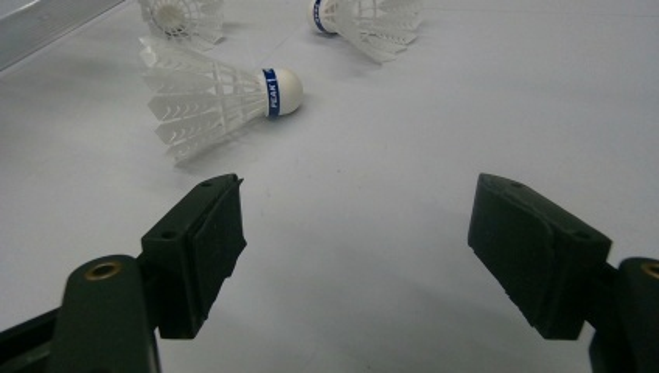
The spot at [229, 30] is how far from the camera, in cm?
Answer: 28.9 cm
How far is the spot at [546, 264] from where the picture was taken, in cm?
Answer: 6.9 cm
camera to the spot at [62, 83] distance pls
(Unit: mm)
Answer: 274 mm
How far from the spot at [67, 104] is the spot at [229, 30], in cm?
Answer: 13.7 cm
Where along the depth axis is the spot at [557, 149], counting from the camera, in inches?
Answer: 6.0 in
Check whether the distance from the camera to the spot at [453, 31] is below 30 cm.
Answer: yes
